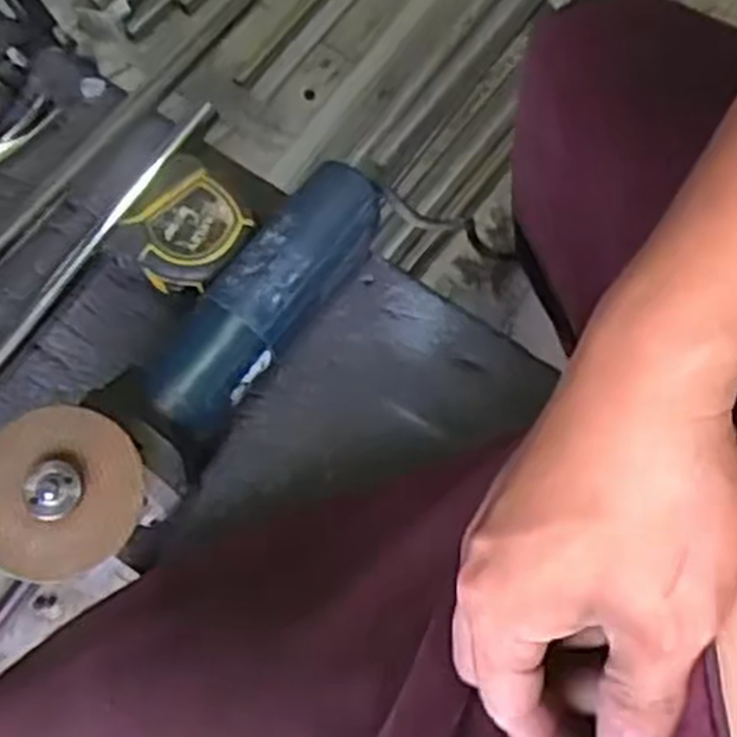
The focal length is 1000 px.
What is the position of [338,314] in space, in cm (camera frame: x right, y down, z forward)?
(-1.9, -3.4, 63.6)

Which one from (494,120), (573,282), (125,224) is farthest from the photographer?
(494,120)

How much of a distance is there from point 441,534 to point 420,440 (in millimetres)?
152

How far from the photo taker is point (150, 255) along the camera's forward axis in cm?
60.3

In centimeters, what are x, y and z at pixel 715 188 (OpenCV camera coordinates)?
(9.9, -5.1, 28.3)

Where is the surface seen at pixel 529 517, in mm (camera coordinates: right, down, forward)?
(49, 46, 301)

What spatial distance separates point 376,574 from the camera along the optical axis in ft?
1.536

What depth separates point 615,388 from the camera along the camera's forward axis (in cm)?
28.5

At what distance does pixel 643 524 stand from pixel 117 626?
0.334 m

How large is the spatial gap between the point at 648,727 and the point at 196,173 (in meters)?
0.431

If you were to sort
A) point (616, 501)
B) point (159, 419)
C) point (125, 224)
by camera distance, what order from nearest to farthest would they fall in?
point (616, 501)
point (159, 419)
point (125, 224)

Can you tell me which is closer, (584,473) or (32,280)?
(584,473)

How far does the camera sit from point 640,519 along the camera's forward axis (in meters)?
0.282

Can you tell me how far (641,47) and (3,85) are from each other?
41.6 centimetres

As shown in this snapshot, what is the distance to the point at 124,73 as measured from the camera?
112.5 cm

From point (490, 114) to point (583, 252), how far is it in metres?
0.488

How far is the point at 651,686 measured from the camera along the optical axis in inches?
11.89

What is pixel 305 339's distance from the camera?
0.631 metres

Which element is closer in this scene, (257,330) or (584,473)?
(584,473)

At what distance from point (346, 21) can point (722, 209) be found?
0.940 metres

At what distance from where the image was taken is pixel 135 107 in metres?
0.680

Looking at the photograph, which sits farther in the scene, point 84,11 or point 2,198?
point 84,11

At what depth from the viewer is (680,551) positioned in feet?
0.923
